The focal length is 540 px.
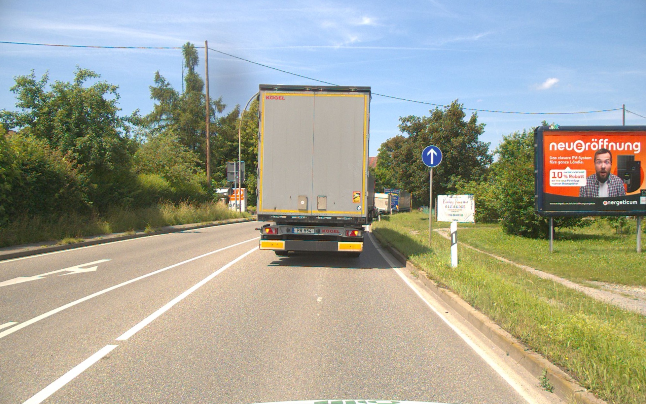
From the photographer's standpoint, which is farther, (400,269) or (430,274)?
(400,269)

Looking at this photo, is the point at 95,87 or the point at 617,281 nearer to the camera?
the point at 617,281

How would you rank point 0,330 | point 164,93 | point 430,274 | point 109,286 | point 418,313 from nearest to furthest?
point 0,330, point 418,313, point 109,286, point 430,274, point 164,93

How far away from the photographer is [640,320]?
8.27m

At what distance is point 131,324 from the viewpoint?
663 centimetres

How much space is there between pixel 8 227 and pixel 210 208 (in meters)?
19.9

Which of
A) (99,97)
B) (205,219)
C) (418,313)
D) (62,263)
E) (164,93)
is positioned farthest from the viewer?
(164,93)

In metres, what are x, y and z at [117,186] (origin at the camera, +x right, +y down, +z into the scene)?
(-9.18, -0.53, 23.63)

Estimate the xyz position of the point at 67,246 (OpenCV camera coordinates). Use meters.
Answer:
(-7.35, 1.30, 15.29)

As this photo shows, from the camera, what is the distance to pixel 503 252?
1900cm

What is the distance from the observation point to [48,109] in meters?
21.4

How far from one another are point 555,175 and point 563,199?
795mm

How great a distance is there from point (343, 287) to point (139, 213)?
17718mm

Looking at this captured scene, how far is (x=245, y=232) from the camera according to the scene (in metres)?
24.5

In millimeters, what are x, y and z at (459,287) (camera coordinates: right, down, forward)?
(1984, 1283, 8220)

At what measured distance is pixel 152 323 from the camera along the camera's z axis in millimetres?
6727

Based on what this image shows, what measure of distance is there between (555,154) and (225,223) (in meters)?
19.4

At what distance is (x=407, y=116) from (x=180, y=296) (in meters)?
43.1

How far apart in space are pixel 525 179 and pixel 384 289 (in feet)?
53.7

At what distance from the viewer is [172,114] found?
4480 cm

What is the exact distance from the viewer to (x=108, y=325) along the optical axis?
21.4 ft

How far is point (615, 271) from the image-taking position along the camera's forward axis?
14.0 m

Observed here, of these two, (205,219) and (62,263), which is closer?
(62,263)
